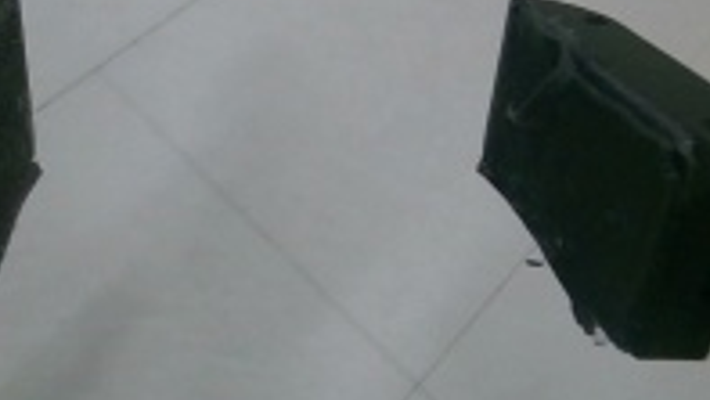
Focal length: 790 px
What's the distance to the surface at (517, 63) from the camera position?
10.8 centimeters
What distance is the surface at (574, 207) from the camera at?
10.0 centimeters
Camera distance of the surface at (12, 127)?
9.8 centimeters
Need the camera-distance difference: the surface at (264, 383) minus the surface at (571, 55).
4.9 centimeters
